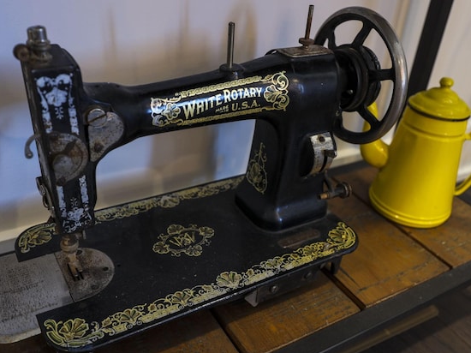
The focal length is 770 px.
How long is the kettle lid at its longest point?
3.2 inches
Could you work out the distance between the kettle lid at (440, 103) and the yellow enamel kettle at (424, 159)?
3.1 inches
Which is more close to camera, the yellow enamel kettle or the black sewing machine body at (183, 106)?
The black sewing machine body
